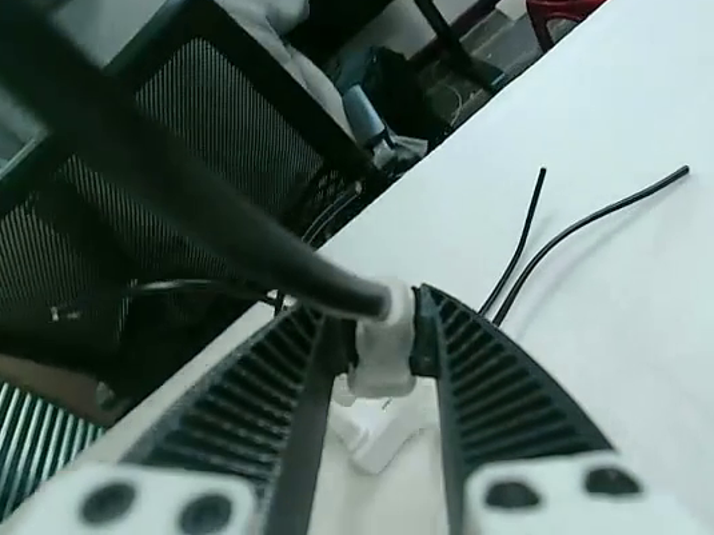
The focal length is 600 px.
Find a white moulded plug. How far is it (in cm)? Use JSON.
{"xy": [378, 355], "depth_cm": 12.5}
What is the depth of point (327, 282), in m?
0.091
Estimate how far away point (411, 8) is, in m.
1.915
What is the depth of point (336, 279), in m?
0.094
